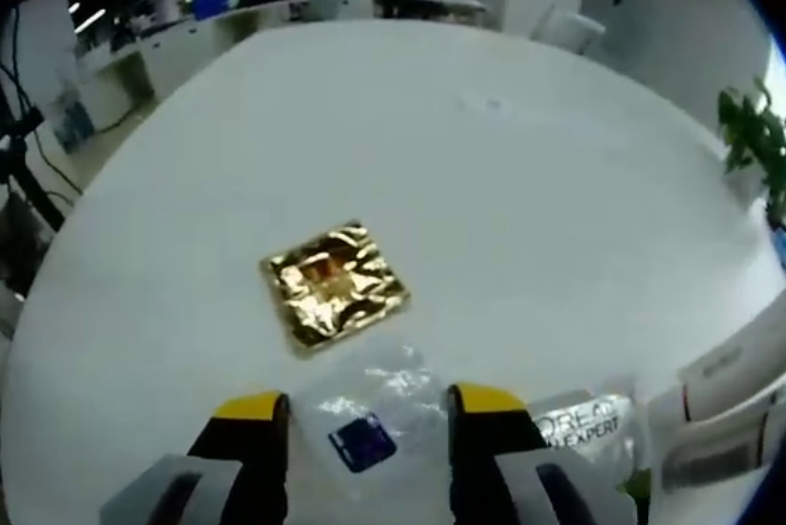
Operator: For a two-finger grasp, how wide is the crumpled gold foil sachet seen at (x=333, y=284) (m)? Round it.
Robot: 0.06 meters
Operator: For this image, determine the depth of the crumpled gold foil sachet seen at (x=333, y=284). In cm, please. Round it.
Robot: 16 centimeters
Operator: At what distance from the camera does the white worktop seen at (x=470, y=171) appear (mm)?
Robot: 209 millimeters
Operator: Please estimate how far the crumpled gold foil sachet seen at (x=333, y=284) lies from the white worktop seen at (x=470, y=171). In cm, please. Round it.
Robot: 14 centimeters
